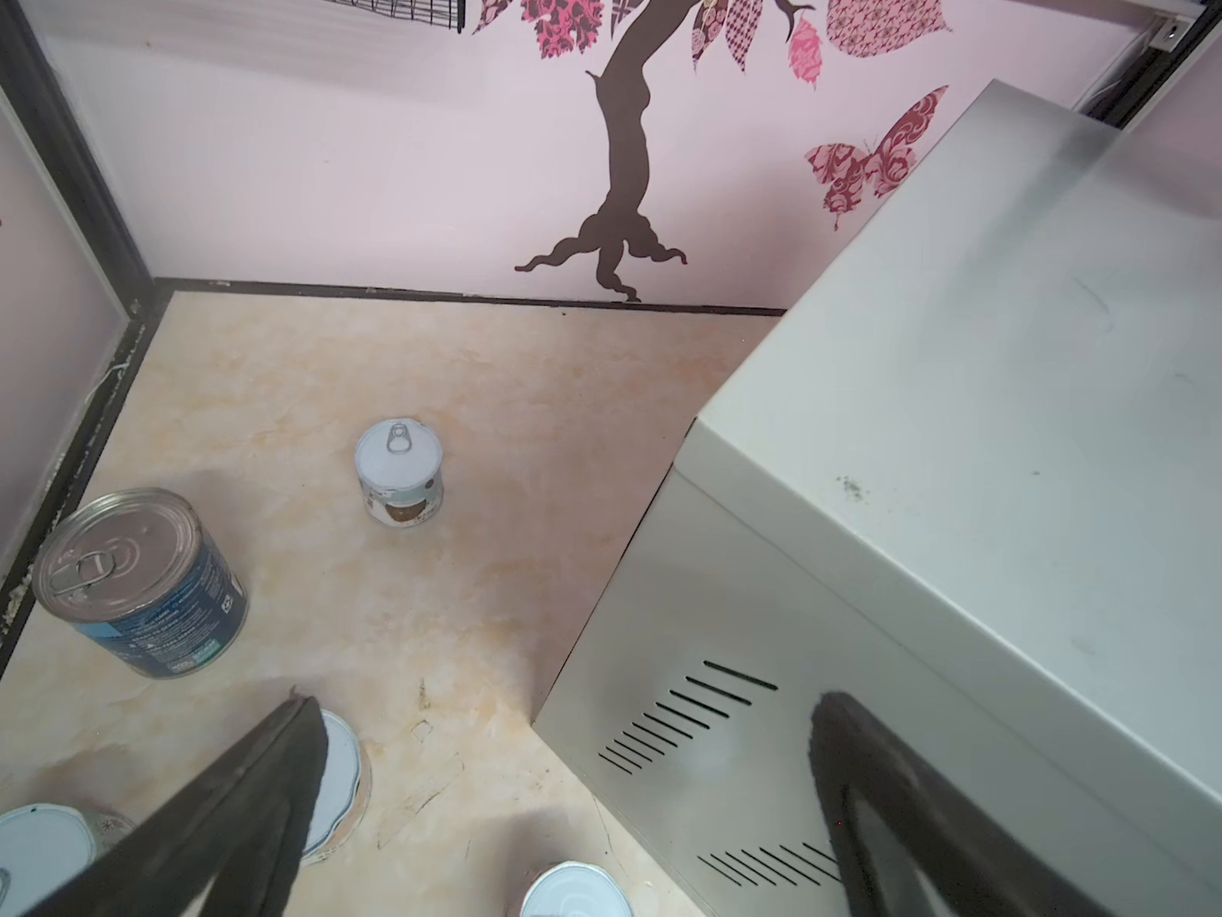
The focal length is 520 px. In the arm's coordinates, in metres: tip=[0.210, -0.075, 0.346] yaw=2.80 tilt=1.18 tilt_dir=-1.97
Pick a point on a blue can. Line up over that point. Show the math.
Blue can: pixel (144, 584)
Going straight down, the gripper lands at: (485, 860)
Error right in the picture ~ -0.221 m
Error up in the picture ~ 0.120 m
Picture right, in the arm's axes = (cos(yaw), sin(yaw)) = (cos(2.80), sin(2.80)) = (-0.942, 0.335)
Picture up, in the arm's axes = (-sin(yaw), cos(yaw)) = (-0.335, -0.942)
Move = error right * picture right + error up * picture up = -0.221 * (-0.942, 0.335) + 0.120 * (-0.335, -0.942) = (0.168, -0.187) m
Goal = tip + move = (0.210, -0.075) + (0.168, -0.187) = (0.378, -0.262) m
Length of the move = sqrt(0.168**2 + (-0.187)**2) = 0.251 m
Lined up before moving (within 0.02 m)? 0.251 >= 0.02, so no
